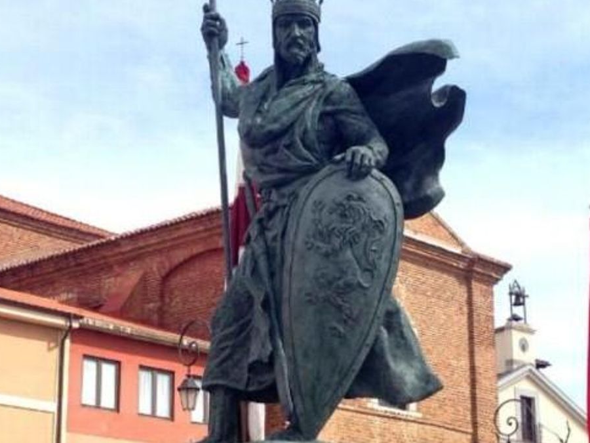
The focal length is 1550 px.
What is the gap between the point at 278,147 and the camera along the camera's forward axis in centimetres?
628

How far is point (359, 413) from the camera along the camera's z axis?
33.6 meters

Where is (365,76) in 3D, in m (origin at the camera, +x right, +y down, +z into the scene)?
(0.29, -0.60, 6.46)

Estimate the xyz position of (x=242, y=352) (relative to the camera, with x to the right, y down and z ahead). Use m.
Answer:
(-0.20, 0.51, 6.09)

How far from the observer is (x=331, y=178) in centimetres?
600

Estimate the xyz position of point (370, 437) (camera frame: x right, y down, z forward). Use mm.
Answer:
(1642, 4718, 33887)

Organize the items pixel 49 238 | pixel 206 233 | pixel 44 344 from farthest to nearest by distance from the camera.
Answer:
1. pixel 49 238
2. pixel 206 233
3. pixel 44 344

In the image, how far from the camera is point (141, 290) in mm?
36114

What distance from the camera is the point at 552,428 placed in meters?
47.3

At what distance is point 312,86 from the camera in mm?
6379

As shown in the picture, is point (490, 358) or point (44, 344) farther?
point (490, 358)

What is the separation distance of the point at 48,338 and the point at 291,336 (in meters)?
23.2

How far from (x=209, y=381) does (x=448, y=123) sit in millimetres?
1450

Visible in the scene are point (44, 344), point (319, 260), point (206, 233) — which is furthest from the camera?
point (206, 233)

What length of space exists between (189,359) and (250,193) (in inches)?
876

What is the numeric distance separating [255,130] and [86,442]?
75.4ft

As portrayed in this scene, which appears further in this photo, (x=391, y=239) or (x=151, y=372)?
(x=151, y=372)

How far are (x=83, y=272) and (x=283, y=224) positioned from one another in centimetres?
3201

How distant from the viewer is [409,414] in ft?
115

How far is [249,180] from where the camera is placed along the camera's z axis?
643 centimetres

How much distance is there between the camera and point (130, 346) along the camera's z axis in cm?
2992

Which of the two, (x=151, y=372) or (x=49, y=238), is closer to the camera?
(x=151, y=372)

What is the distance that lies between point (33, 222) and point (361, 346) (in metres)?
38.2
